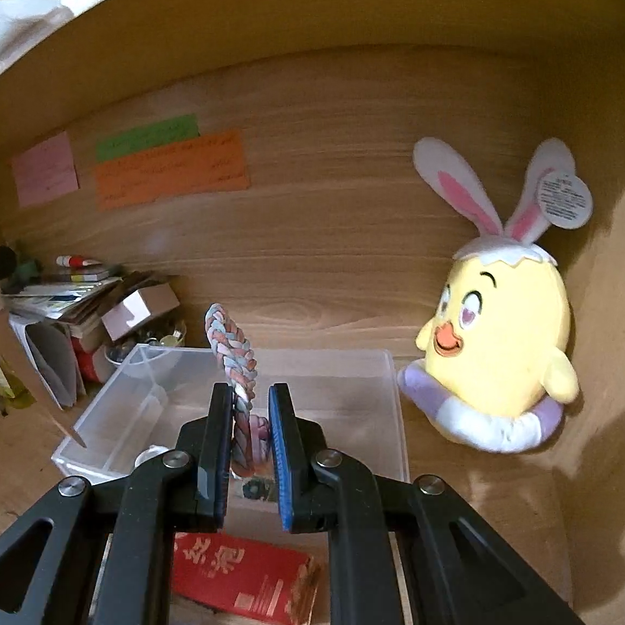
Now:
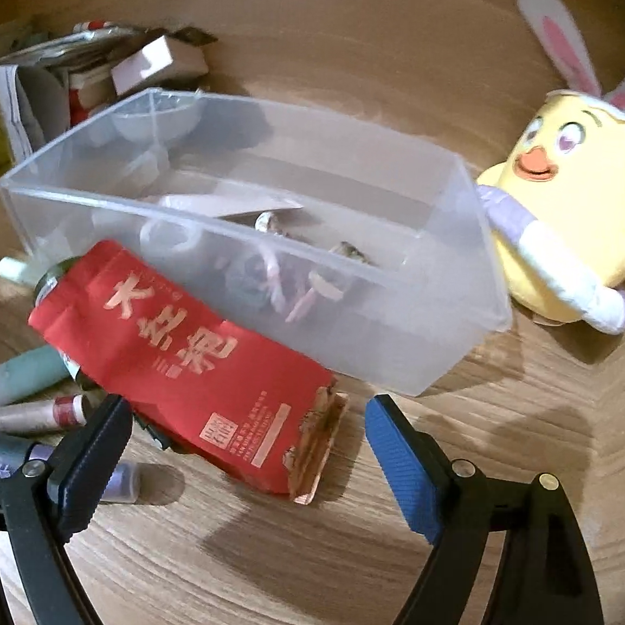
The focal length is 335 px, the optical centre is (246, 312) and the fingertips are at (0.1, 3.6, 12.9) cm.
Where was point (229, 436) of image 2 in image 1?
[251, 603]
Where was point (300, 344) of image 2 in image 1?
[282, 541]
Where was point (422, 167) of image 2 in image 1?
[360, 368]
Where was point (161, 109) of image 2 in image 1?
[151, 357]
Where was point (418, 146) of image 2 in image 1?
[355, 354]
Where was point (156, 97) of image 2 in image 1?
[146, 352]
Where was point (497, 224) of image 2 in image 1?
[419, 408]
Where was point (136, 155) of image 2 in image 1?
[142, 396]
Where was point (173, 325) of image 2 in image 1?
[204, 548]
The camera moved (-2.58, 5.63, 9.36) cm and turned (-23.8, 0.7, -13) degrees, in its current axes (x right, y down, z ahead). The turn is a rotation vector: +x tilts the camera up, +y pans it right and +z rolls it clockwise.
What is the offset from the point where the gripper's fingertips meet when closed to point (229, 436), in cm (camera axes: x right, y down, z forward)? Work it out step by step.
In image 1: (251, 603)
Lens distortion: too large to triangulate
Depth ≈ 11.4 cm
Right of the camera ≈ -0.6 cm
Down from the camera ≈ 4.4 cm
Offset = (right, down, depth) - fingertips = (-0.6, 4.4, 11.4) - (0.1, 3.6, 12.9) = (-0.7, 0.8, -1.5) cm
Between the fingers? yes
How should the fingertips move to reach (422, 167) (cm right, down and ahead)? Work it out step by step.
In image 1: (360, 368)
Lens distortion: too large to triangulate
Depth ≈ 20.4 cm
Right of the camera ≈ 12.9 cm
Down from the camera ≈ -10.7 cm
Offset = (right, down, depth) - fingertips = (12.9, -10.7, 20.4) - (0.1, 3.6, 12.9) = (12.8, -14.3, 7.5) cm
Between the fingers? no
